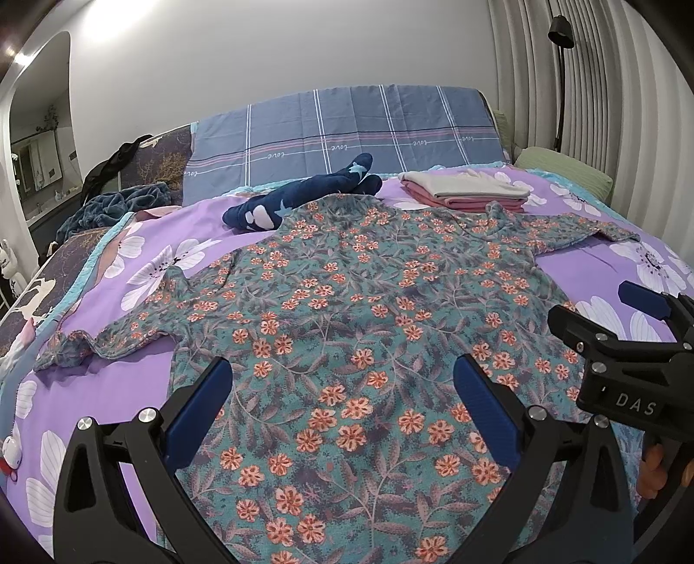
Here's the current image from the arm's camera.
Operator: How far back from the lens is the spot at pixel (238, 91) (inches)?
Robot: 39.9in
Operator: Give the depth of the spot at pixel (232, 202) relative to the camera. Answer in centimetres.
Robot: 73.7cm
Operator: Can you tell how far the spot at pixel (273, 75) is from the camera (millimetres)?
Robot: 1005mm
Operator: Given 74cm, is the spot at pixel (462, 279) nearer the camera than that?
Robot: yes
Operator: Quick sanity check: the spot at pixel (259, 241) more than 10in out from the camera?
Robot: yes
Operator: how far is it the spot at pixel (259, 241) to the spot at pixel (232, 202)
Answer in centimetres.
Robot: 40.2cm
